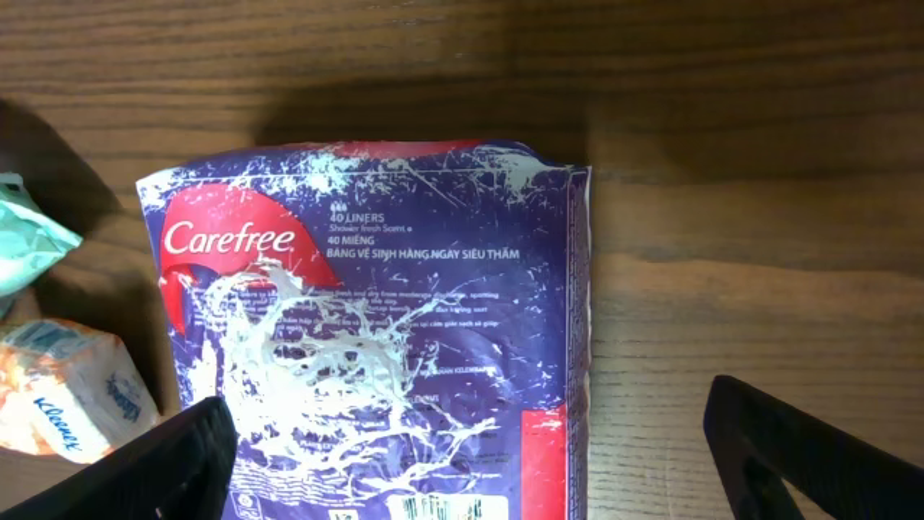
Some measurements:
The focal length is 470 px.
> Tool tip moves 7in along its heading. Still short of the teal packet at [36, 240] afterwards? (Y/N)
N.
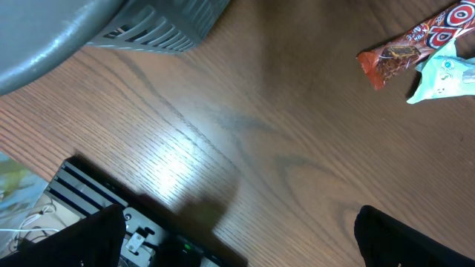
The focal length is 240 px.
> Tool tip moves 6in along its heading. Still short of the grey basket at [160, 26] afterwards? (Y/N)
N.
